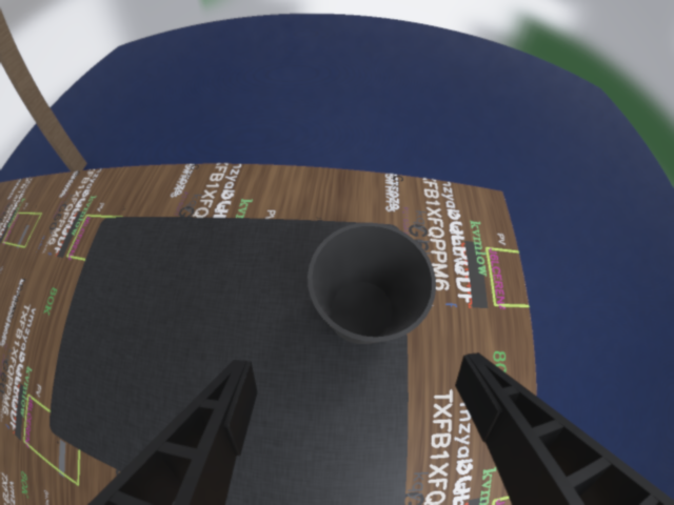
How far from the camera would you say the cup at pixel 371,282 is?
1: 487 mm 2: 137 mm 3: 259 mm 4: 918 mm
3: 259 mm
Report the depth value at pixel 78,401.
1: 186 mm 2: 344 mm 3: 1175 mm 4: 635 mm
1: 186 mm
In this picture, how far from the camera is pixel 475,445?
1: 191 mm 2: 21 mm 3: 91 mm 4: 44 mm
1: 191 mm
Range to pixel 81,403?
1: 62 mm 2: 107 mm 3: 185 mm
3: 185 mm
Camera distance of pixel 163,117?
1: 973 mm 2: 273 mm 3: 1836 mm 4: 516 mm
3: 1836 mm
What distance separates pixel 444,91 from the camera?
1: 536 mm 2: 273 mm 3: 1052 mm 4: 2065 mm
4: 2065 mm
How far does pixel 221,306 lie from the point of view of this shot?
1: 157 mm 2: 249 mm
2: 249 mm
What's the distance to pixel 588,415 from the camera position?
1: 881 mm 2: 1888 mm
1: 881 mm
